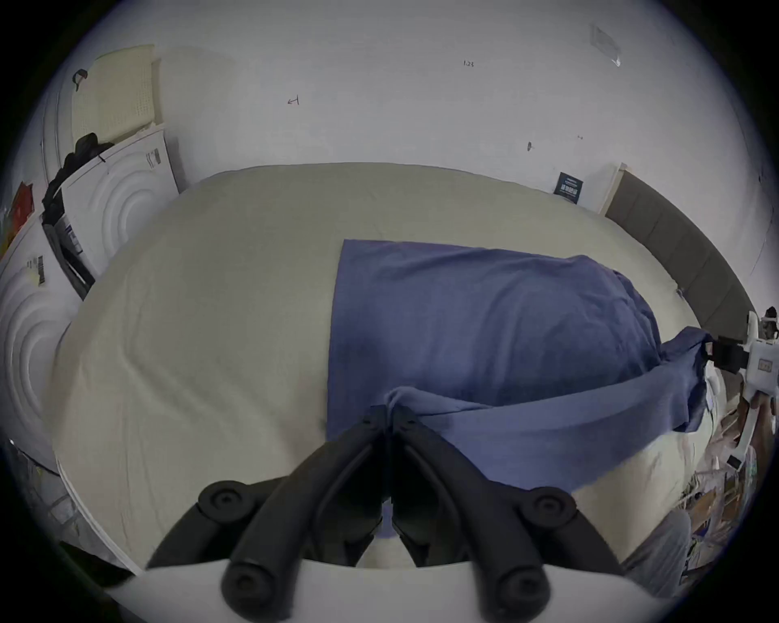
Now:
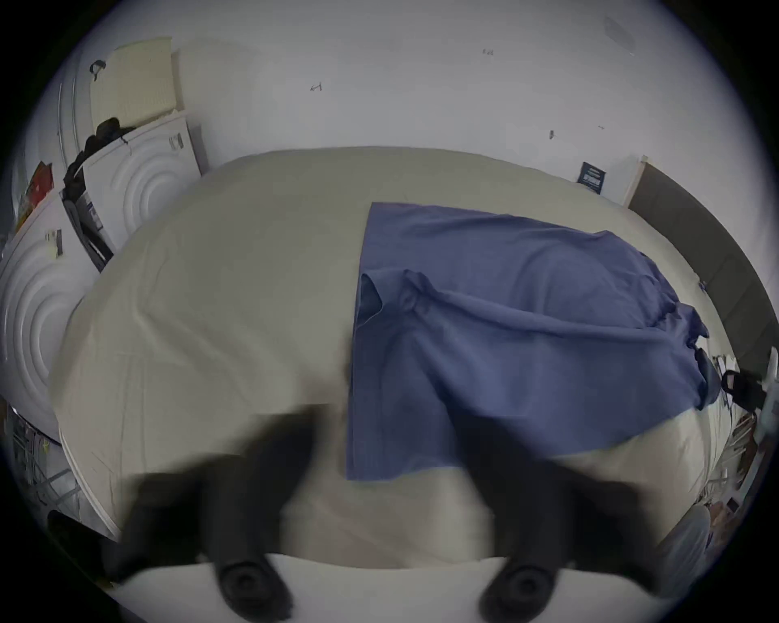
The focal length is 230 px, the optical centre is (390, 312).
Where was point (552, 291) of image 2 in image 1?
[520, 329]
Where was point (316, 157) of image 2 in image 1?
[292, 177]
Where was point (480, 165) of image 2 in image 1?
[456, 183]
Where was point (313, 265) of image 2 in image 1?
[286, 313]
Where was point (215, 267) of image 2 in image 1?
[193, 310]
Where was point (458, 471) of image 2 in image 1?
hidden
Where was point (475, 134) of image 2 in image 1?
[452, 149]
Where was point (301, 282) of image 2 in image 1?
[275, 332]
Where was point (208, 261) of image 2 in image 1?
[186, 301]
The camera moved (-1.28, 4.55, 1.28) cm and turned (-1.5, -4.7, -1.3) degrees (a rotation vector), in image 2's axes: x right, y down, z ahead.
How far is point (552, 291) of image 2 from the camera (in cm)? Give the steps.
Match in image 1: (520, 329)
Lens distortion: too large to triangulate
Depth ≈ 23.4 cm
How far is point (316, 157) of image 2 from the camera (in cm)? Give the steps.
Match in image 1: (292, 177)
Lens distortion: too large to triangulate
Depth ≈ 60.3 cm
